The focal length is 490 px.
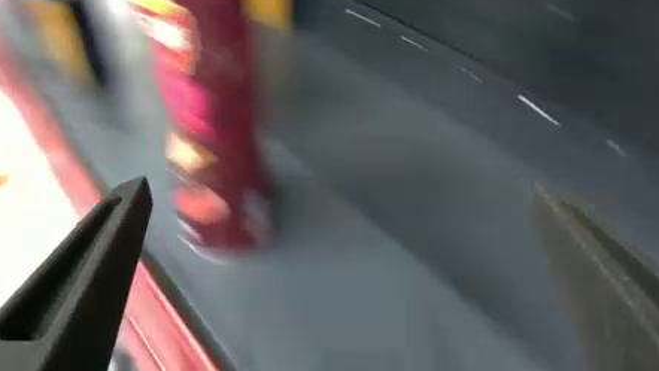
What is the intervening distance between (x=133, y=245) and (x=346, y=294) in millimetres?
227

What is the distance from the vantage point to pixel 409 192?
39.7 centimetres

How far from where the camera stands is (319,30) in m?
0.554

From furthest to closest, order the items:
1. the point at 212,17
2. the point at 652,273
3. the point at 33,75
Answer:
the point at 33,75 > the point at 212,17 > the point at 652,273

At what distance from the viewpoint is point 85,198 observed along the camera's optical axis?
1.222 ft

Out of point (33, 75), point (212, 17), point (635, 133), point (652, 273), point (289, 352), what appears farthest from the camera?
point (33, 75)

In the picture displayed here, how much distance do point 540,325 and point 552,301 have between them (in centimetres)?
2.4

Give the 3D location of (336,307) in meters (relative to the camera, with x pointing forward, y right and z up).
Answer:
(0.313, 0.004, -0.080)

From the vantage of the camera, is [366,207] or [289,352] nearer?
[289,352]

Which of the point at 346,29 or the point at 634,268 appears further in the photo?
the point at 346,29

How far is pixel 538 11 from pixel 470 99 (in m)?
0.090

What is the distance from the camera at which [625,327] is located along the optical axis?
8.8cm

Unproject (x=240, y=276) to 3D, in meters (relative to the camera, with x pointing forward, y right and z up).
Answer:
(0.322, -0.060, -0.061)

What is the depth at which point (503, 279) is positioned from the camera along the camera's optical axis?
344mm

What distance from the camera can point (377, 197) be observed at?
0.389 meters

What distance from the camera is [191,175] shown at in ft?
0.941

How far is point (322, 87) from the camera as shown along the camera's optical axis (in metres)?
0.503

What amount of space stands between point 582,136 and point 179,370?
0.330m

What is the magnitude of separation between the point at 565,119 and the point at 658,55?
2.87 inches

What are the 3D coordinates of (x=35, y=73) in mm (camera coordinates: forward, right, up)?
(474, -295, 112)

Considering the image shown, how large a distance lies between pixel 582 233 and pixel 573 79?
29.8cm

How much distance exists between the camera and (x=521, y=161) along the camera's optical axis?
16.39 inches

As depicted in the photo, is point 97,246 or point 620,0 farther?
point 620,0
